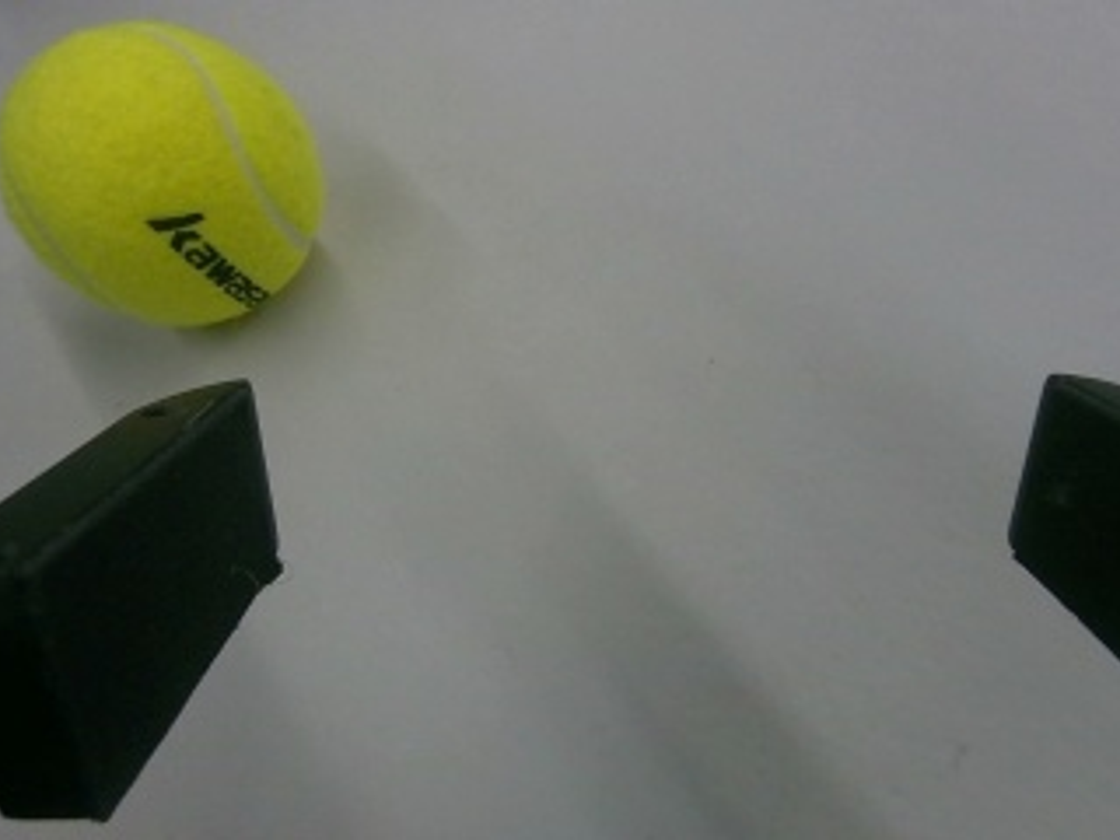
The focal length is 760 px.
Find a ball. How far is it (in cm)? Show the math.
Position in the image: (166, 169)
Opposite edges: (57, 274), (260, 71)
Apparent size = √((260 - 57)² + (274 - 71)²) = 287 px
Real size ≈ 6.2 cm
Distance = focal length · real size / apparent size = 760 · 6.2 / 287 = 16.4 cm
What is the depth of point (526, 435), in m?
0.183
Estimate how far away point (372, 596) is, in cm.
16.4
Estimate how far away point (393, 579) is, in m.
0.166
